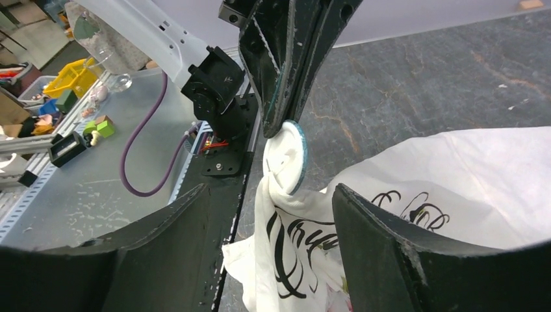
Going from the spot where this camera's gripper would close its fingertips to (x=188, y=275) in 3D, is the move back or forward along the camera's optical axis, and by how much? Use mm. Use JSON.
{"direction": "back", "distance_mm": 41}

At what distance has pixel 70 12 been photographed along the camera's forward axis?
0.684 m

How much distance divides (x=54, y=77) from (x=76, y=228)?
10.082 feet

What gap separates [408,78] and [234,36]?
43.9 centimetres

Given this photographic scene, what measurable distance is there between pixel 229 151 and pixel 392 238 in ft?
1.380

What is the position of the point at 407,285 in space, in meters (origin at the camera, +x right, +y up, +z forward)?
(0.031, -0.030, 0.066)

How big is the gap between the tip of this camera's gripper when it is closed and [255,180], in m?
0.292

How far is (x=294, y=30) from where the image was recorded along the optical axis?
152 mm

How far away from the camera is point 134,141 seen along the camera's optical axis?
591 millimetres

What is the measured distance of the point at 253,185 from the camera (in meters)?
0.434

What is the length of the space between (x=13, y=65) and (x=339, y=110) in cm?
364.4

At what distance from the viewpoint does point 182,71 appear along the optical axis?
387 millimetres

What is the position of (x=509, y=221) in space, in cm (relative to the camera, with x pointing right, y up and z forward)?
(25.2, -6.9, 29.9)

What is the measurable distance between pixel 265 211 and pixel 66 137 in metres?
0.695

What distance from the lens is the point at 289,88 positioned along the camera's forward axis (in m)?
0.158

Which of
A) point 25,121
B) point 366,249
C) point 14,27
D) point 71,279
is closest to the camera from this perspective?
point 71,279

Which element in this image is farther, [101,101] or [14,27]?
[14,27]

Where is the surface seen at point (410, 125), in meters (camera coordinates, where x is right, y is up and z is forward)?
(0.205, 0.048, 0.419)

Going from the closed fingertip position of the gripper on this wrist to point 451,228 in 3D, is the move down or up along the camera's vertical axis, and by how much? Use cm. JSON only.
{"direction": "down", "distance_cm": 6.3}

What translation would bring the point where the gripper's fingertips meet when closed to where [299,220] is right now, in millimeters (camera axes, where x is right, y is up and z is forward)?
(15, -17, 2)

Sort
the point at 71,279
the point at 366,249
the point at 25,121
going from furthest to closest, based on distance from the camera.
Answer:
the point at 25,121
the point at 366,249
the point at 71,279

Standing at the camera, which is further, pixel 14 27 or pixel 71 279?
pixel 14 27

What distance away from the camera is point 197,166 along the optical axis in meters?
0.489

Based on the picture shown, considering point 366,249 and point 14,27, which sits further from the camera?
point 14,27

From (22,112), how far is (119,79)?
2394 millimetres

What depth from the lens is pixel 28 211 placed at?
54.8 cm

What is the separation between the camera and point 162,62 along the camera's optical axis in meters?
0.395
